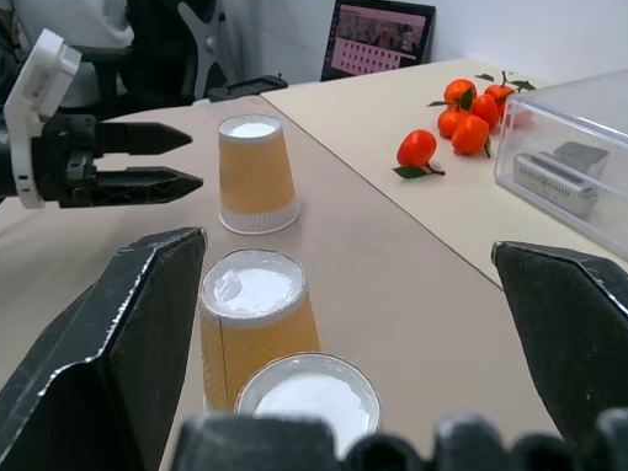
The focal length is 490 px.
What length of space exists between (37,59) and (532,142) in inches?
15.34

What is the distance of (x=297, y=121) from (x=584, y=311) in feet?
1.978

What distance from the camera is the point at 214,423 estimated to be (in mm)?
52

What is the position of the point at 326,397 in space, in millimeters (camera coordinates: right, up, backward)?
(5, -58, -178)

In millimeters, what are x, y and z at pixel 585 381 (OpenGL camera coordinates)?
(40, -22, -72)

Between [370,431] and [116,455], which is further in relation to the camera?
[370,431]

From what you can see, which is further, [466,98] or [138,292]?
[466,98]

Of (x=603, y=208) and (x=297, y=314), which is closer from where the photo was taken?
(x=297, y=314)

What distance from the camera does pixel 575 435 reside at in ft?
0.244

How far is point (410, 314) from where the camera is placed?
33.8cm

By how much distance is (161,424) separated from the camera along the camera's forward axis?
0.237ft

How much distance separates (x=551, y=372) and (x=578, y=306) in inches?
0.55

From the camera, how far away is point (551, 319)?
81 mm

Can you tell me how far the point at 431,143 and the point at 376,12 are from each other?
0.617m

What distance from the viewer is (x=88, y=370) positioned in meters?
0.058

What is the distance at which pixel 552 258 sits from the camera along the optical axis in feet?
0.264

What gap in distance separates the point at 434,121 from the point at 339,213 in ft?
0.833

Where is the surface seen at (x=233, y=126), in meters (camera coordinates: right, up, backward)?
(-0.067, 0.091, -0.402)

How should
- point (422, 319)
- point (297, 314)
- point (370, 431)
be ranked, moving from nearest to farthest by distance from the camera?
point (370, 431)
point (297, 314)
point (422, 319)

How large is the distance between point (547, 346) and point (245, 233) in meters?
0.347

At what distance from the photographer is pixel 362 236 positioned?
0.417 metres

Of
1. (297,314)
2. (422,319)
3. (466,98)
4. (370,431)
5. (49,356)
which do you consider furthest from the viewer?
(466,98)

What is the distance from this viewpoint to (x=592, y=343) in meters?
0.070
